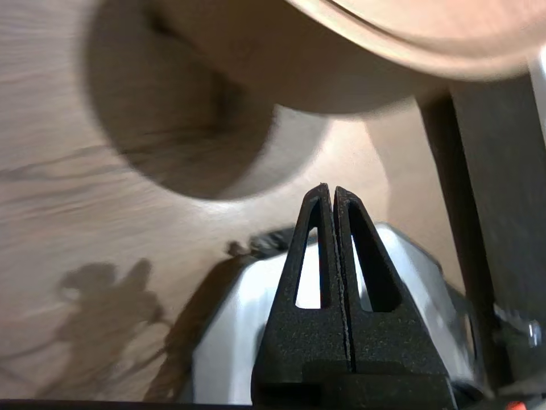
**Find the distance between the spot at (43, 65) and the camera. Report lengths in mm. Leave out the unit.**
724

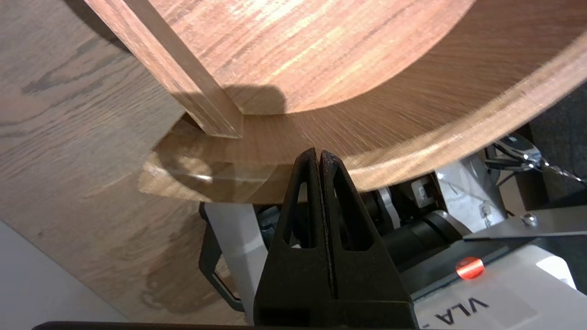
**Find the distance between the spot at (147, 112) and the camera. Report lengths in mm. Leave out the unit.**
688

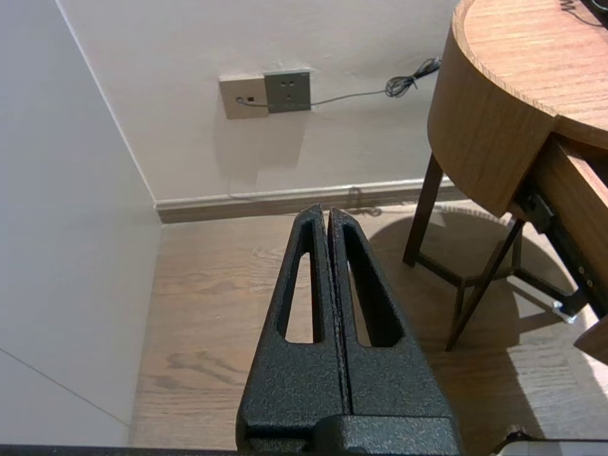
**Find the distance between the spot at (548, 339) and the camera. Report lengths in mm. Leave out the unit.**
897

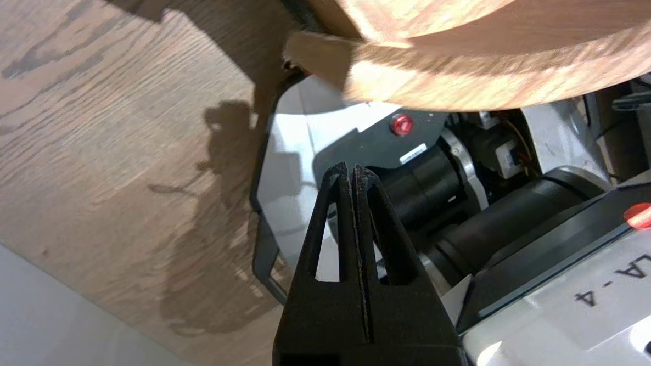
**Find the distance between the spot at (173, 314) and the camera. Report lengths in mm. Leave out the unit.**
850

